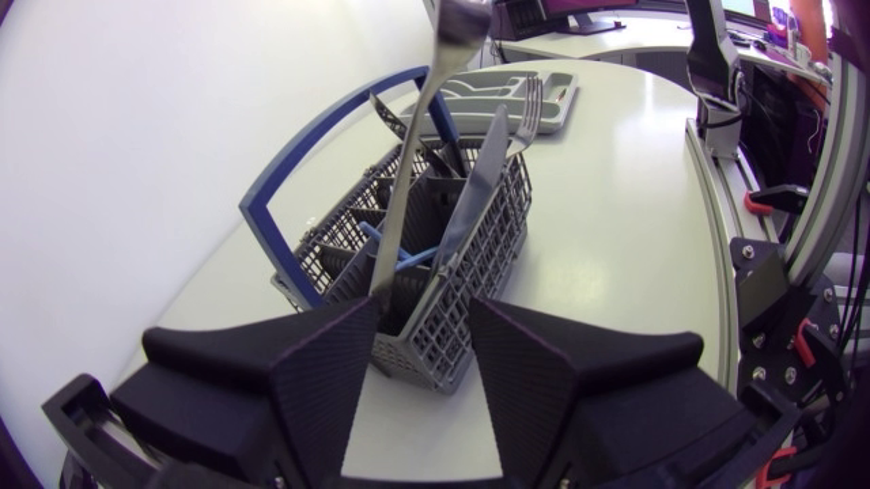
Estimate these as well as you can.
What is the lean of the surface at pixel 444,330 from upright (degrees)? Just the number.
4
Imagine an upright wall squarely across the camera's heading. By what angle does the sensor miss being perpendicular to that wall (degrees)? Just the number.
48
